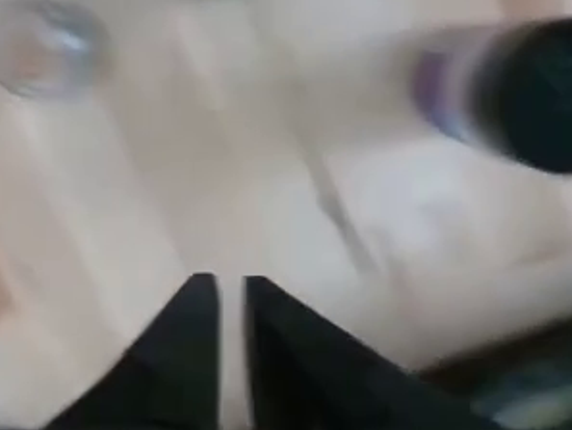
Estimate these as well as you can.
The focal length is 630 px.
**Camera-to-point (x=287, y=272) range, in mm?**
315

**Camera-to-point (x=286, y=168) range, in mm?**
302

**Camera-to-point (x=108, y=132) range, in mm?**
291

